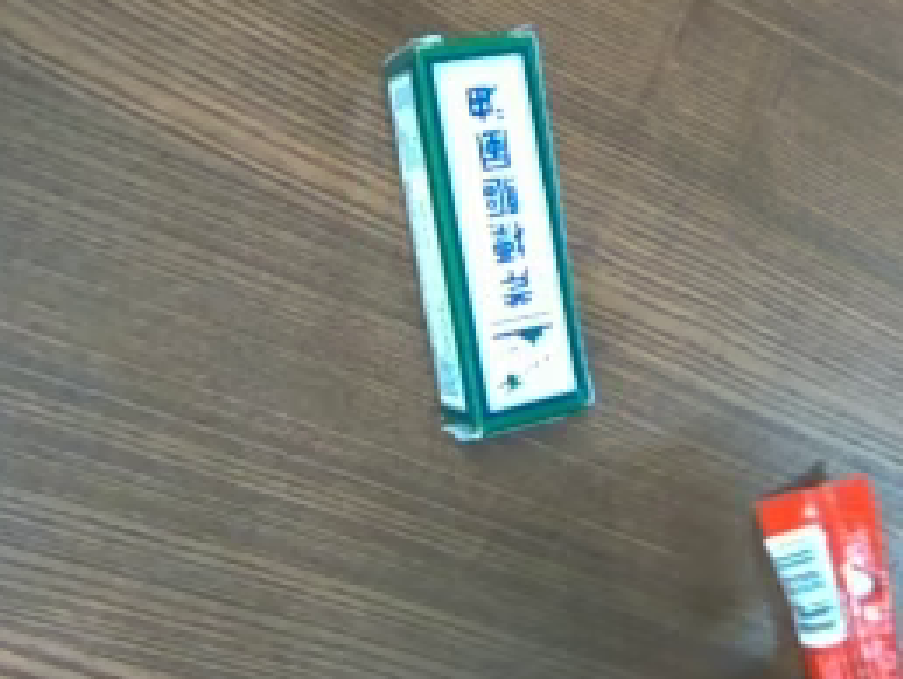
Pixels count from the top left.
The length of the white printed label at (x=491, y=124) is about 8.3 centimeters.
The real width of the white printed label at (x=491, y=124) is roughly 2.2 centimeters.
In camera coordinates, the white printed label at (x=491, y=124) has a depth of 27.2 centimeters.
